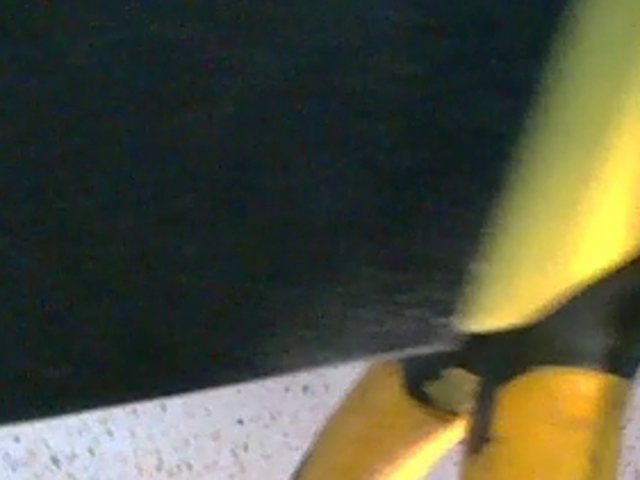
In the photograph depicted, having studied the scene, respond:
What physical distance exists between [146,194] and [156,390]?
0.011 metres

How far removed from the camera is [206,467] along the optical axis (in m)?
0.329

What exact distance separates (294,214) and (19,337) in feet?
0.047

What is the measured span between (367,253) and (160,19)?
0.62 inches

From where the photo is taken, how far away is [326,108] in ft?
0.149

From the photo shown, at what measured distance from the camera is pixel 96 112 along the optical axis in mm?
42

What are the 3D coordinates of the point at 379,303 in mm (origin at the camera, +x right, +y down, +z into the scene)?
(3, 4, 49)

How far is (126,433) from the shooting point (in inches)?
13.85

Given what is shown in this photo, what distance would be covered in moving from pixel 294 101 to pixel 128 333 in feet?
0.046

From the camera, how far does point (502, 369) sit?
0.254ft

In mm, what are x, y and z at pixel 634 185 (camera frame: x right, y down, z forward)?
(21, -4, 57)

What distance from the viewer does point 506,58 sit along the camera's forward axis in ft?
0.154

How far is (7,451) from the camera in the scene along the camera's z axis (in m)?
0.380

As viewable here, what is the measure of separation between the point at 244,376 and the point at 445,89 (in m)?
0.019

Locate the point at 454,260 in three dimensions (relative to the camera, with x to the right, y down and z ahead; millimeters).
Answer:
(8, 1, 50)

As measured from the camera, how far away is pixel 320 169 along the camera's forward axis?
0.152ft

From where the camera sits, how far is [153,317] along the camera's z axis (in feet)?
0.150
